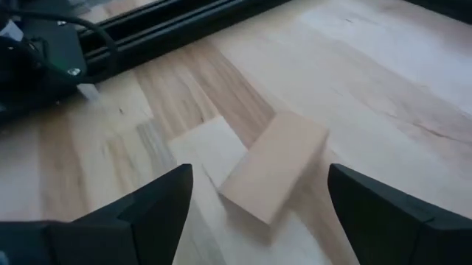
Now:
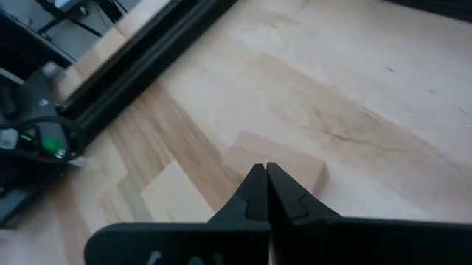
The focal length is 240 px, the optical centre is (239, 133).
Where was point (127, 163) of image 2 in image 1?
[154, 107]
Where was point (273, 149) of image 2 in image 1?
[353, 128]
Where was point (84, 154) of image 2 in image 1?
[98, 87]
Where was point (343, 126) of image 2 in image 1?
[437, 123]
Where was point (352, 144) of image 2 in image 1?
[450, 142]
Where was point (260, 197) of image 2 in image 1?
on the gripper
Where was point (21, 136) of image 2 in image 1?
[26, 39]
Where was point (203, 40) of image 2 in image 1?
[267, 16]
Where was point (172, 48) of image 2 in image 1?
[234, 12]
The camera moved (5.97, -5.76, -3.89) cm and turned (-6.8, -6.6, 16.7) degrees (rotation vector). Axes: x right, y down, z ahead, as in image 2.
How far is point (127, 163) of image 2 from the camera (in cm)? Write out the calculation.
Match in image 1: (154, 107)
Lens distortion: small
Without the rotation = (154, 107) rotated by (6.8, 6.6, -16.7) degrees = (175, 101)
Disparity in y = 101 - 163 = -62 px
Pixels from centre = 101 - 133 = -32 px
Depth = (focal length * move down - pixels from centre * move ahead) / disparity = (240 * (-5.76) - (-32) * (-3.89)) / (-62) = (-1382.4 - 124.48) / (-62) = -1506.88 / (-62) = 24.3 cm
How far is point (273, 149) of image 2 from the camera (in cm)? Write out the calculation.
Match in image 1: (353, 128)
Lens distortion: small
Without the rotation = (353, 128) rotated by (6.8, 6.6, -16.7) degrees = (380, 59)
Disparity in x = 380 - 273 = 107 px
Pixels from centre = 380 - 239 = 141 px
Depth = (focal length * move right - pixels from centre * move ahead) / disparity = (240 * 5.97 - 141 * (-3.89)) / 107 = (1432.8 - (-548.49)) / 107 = 1981.29 / 107 = 18.5 cm
